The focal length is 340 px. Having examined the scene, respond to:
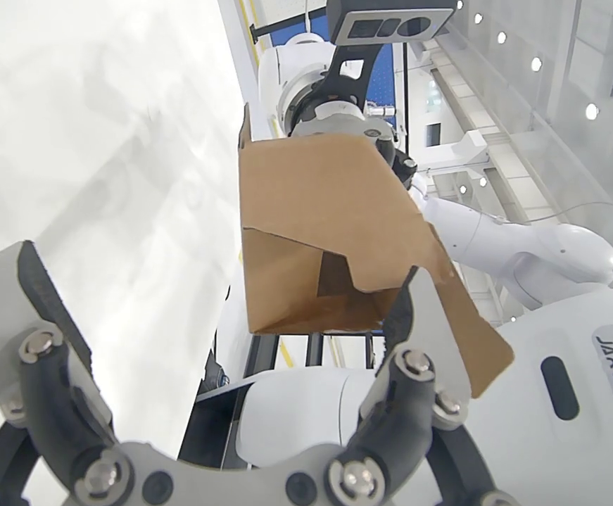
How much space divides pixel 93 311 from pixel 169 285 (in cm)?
12.3

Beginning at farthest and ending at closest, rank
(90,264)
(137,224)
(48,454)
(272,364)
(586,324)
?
(272,364), (586,324), (137,224), (90,264), (48,454)

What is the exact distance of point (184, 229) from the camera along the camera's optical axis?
41.1 centimetres

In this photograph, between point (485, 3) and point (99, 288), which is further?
point (485, 3)

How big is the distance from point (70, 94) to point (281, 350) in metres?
2.681

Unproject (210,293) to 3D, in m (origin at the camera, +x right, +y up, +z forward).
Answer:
(-0.139, -0.059, 0.482)

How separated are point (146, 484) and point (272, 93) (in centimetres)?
35.2

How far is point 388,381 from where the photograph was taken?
8.8 centimetres

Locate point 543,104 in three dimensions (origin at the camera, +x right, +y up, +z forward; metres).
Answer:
(3.202, 2.015, 5.073)

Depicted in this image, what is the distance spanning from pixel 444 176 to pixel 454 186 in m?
0.235

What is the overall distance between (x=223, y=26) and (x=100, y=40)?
374mm

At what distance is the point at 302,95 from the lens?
294 mm

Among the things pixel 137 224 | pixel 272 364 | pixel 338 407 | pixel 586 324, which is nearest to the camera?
pixel 137 224

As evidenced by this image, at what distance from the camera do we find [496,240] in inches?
22.70

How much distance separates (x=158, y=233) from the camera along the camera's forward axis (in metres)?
0.347

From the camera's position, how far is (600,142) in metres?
4.374

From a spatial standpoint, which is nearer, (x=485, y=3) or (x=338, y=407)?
(x=338, y=407)

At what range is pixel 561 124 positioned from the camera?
4.869 meters

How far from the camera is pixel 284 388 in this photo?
1.928 ft

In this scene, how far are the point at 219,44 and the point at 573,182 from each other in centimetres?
552.3

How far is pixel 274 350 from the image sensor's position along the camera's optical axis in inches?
94.45

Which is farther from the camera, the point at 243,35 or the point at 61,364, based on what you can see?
the point at 243,35

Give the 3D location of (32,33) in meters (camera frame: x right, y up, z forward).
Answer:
(-0.191, 0.158, 0.196)
